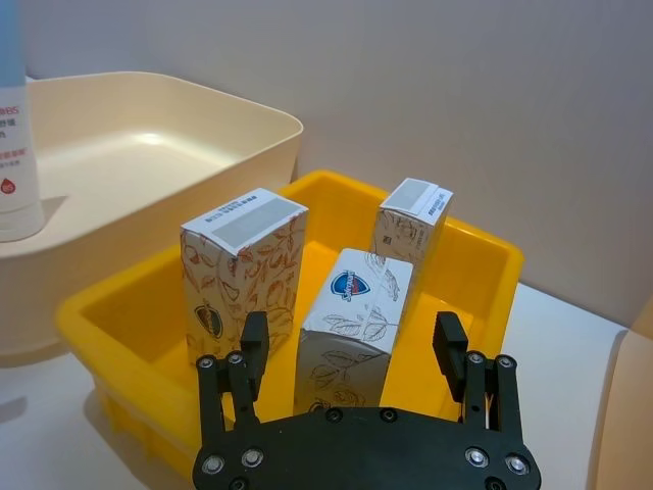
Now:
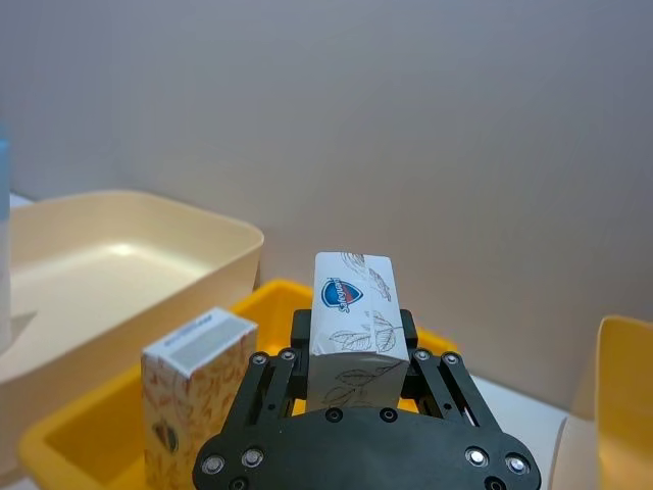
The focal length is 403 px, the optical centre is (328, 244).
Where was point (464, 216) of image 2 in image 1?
[540, 104]
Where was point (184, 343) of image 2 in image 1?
[227, 221]
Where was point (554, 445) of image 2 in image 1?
[609, 358]
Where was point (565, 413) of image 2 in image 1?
[624, 328]
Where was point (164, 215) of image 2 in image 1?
[193, 101]
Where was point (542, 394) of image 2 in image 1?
[597, 307]
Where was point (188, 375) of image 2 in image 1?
[234, 253]
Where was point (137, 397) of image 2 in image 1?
[176, 280]
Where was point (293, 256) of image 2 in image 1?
[333, 149]
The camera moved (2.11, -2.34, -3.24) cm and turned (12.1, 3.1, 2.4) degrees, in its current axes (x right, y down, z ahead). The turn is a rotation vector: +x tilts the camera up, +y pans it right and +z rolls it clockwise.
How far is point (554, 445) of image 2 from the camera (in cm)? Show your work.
Same point in image 1: (609, 358)
Lens distortion: small
Corrected for the turn = (609, 358) rotated by (-12.1, -3.1, -2.4) degrees = (606, 438)
Parallax in x = 606 - 554 = 52 px
Pixels from centre = 606 - 328 = 278 px
Depth = (focal length * move right - pixels from centre * move ahead) / parallax = (403 * 2.11 - 278 * (-3.24)) / 52 = (850.33 - (-900.72)) / 52 = 1751.05 / 52 = 33.7 cm
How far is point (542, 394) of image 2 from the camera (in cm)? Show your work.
Same point in image 1: (597, 307)
Lens distortion: small
Corrected for the turn = (597, 307) rotated by (-12.1, -3.1, -2.4) degrees = (584, 383)
Parallax in x = 584 - 542 = 42 px
Pixels from centre = 584 - 328 = 256 px
Depth = (focal length * move right - pixels from centre * move ahead) / parallax = (403 * 2.11 - 256 * (-3.24)) / 42 = (850.33 - (-829.44)) / 42 = 1679.77 / 42 = 40.0 cm
